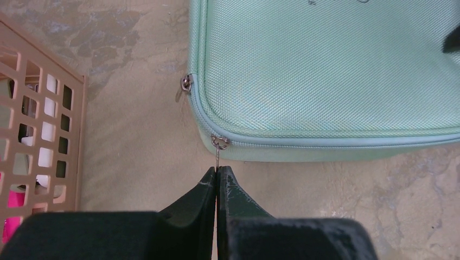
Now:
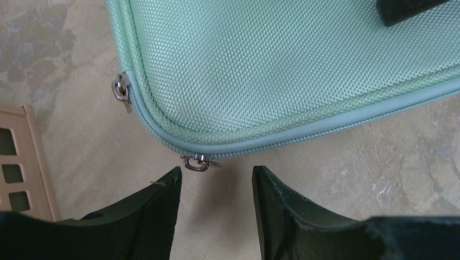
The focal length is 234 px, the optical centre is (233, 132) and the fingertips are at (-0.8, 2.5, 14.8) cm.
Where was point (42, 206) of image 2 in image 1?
[74, 155]
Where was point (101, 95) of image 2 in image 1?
[145, 85]
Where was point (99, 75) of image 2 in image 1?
[148, 70]
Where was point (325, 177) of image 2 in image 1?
[299, 196]
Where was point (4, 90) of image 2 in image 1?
[71, 60]
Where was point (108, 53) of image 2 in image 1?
[161, 56]
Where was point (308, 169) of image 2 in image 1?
[287, 186]
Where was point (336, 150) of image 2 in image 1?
[312, 178]
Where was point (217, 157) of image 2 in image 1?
[236, 143]
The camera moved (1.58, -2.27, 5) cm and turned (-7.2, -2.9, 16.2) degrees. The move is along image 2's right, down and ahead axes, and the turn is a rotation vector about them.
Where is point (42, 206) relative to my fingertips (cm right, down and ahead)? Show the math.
Match in image 1: (74, 155)
Lens distortion: small
Without the rotation = (74, 155) rotated by (7.2, 2.9, -16.2) degrees = (101, 165)
Shift in x = 101 - 42 = 59 px
Pixels from centre = 101 - 233 = -132 px
Depth = (focal length * move right - pixels from centre * move ahead) / shift = (234 * 1.58 - (-132) * 5) / 59 = (369.72 - (-660)) / 59 = 1029.72 / 59 = 17.5 cm
Right of the camera ~ -14.5 cm
Down from the camera ~ 5.7 cm
Offset = (right, down, depth) - fingertips = (-14.5, 5.7, 17.5) - (-0.8, 2.5, 14.8) = (-13.7, 3.2, 2.7) cm
Between the fingers? no
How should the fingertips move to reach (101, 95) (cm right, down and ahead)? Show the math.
Match in image 1: (145, 85)
Lens distortion: small
Without the rotation = (145, 85) rotated by (7.2, 2.9, -16.2) degrees = (142, 80)
Shift in x = 142 - 101 = 41 px
Pixels from centre = 142 - 233 = -91 px
Depth = (focal length * move right - pixels from centre * move ahead) / shift = (234 * 1.58 - (-91) * 5) / 41 = (369.72 - (-455)) / 41 = 824.72 / 41 = 20.1 cm
Right of the camera ~ -11.5 cm
Down from the camera ~ -3.2 cm
Offset = (right, down, depth) - fingertips = (-11.5, -3.2, 20.1) - (-0.8, 2.5, 14.8) = (-10.7, -5.7, 5.3) cm
Between the fingers? no
